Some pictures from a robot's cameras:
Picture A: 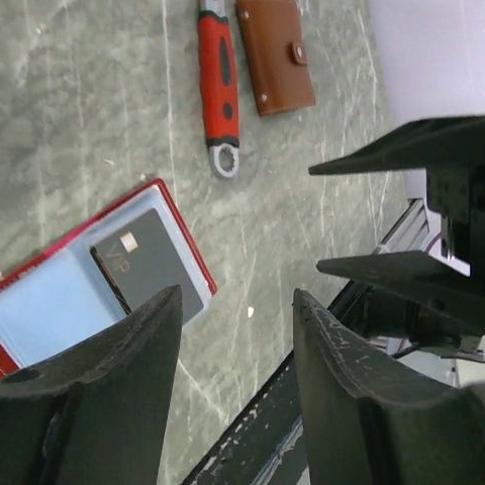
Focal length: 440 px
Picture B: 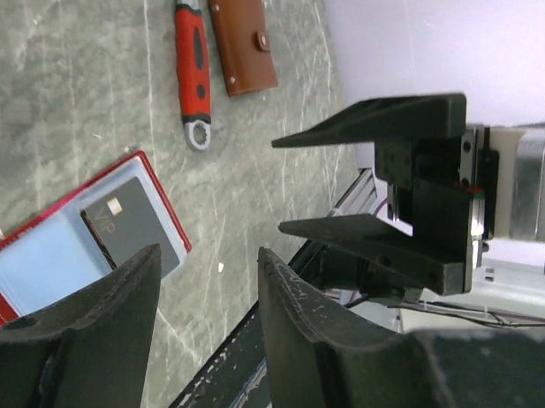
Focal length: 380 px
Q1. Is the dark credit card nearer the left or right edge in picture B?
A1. left

